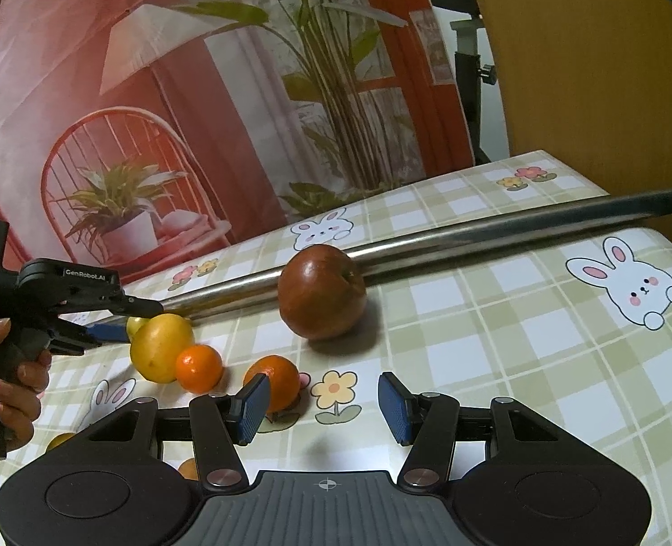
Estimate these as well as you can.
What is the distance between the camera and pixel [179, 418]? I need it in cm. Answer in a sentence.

It's roughly 8 centimeters from the lens.

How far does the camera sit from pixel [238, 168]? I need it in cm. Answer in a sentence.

It's about 58 centimeters away.

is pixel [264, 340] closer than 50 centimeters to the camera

yep

